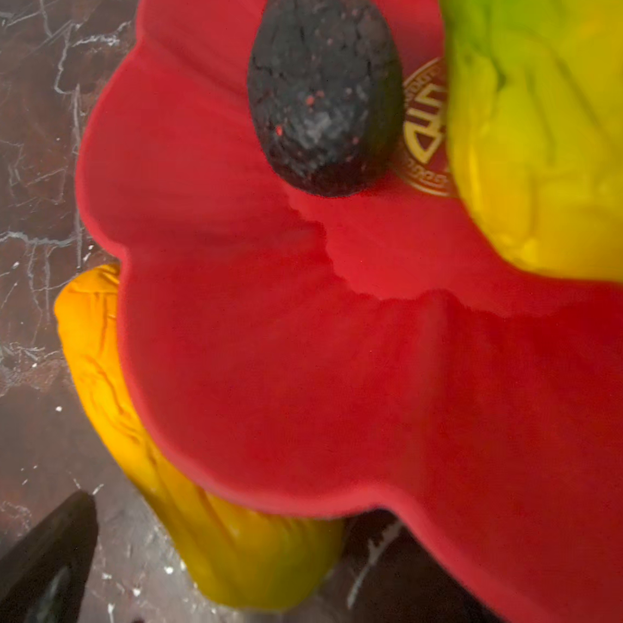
jaw tips to the dark avocado located at 325,77 forward along the gripper's pointing direction (meters): 0.046
the red fruit bowl located at 572,426 side relative to gripper (left/right): right
the red fruit bowl located at 572,426 distance from lens (meters): 0.074
vertical error from the tool axis to the red fruit bowl located at 572,426, wrist view (meters; count up as positive): 0.032
